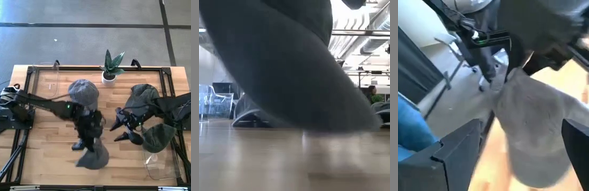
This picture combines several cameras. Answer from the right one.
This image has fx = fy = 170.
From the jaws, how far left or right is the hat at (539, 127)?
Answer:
For the hat at (539, 127): 1.0 in right.
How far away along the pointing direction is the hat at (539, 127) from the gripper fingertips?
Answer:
Something like 3.2 in.
